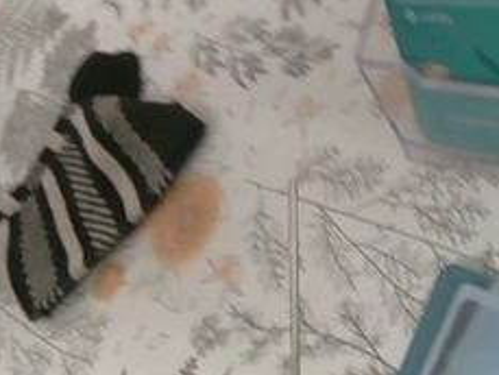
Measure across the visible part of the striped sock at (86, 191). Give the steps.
Real size ~ 12.1 cm
Edges: (13, 293), (149, 104)
Size in the image = sqrt((149 - 13)**2 + (293 - 104)**2) = 233 px
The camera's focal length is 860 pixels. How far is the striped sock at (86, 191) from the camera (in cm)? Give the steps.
Distance = focal length * real size / size in the image = 860 * 12.1 / 233 = 44.7 cm
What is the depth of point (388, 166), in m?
0.33
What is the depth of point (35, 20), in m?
0.60
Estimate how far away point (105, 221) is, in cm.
42.7
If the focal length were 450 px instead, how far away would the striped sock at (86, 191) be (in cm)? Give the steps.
Distance = focal length * real size / size in the image = 450 * 12.1 / 233 = 23.4 cm
